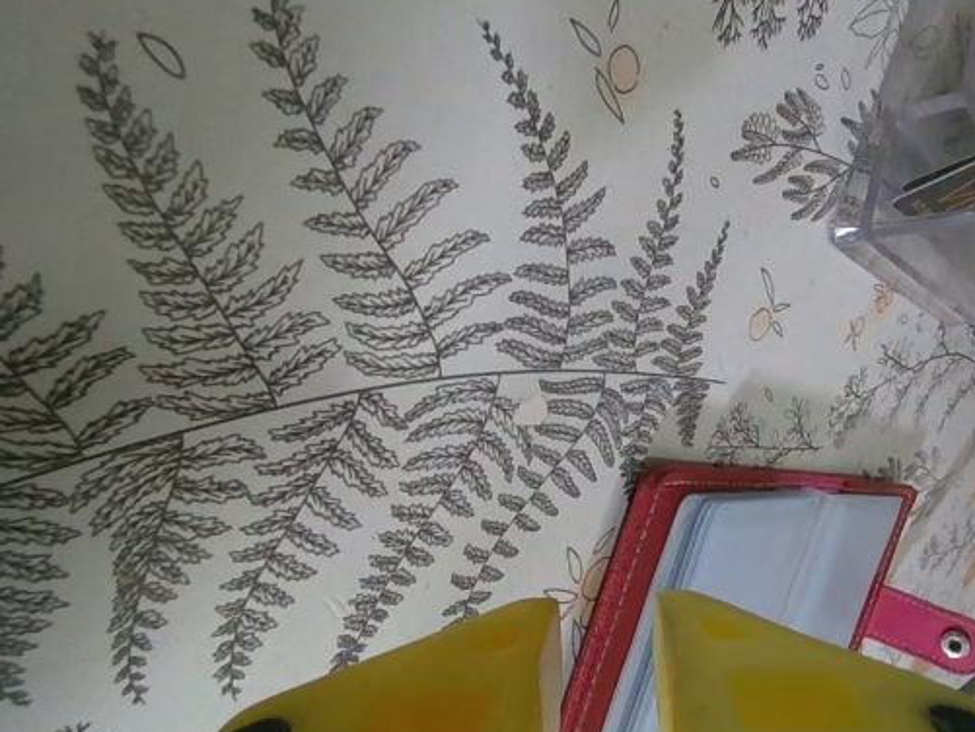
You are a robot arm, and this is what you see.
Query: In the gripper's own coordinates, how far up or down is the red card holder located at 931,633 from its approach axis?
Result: Down by 14.3 cm
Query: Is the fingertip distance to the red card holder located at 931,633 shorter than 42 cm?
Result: Yes
